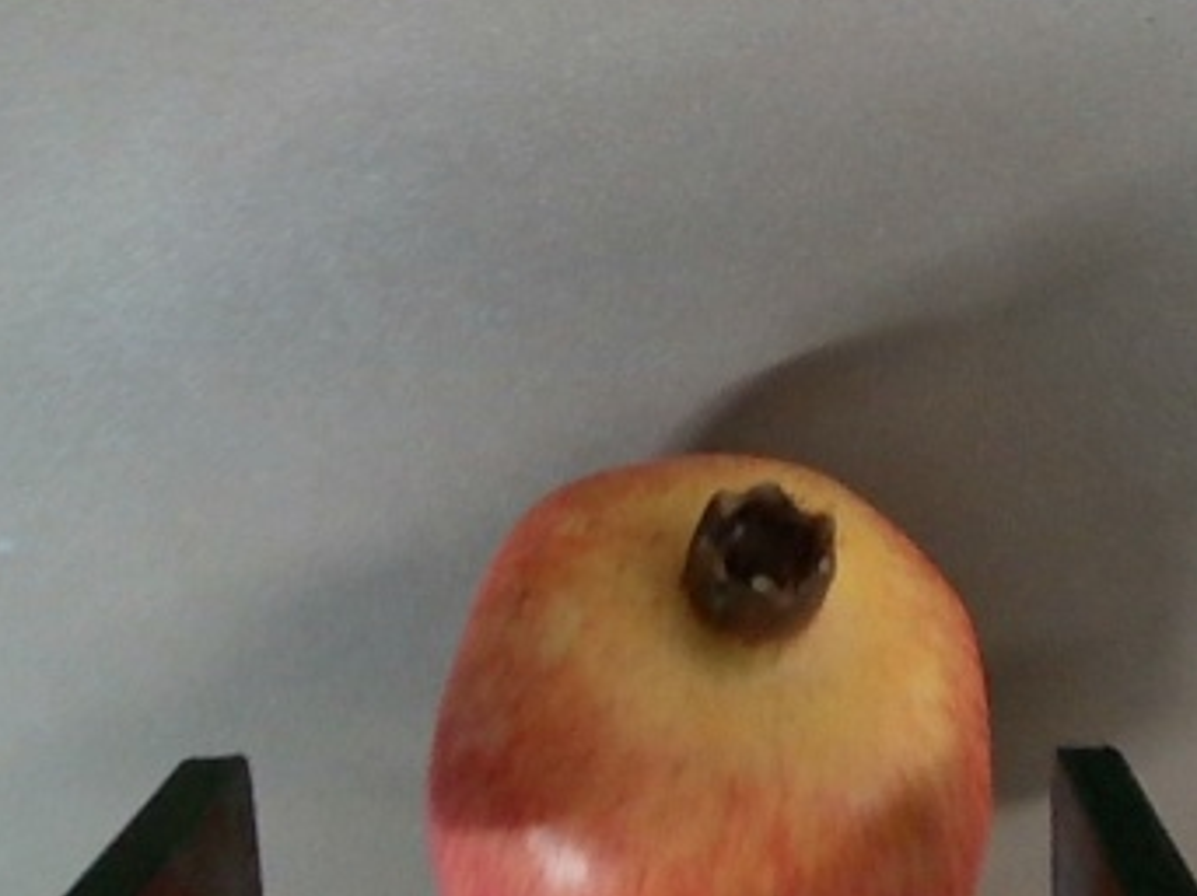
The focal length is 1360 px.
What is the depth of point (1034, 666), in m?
0.208
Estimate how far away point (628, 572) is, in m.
0.167
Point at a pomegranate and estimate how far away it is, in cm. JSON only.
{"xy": [708, 768], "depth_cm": 15.1}
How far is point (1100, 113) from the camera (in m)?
0.185
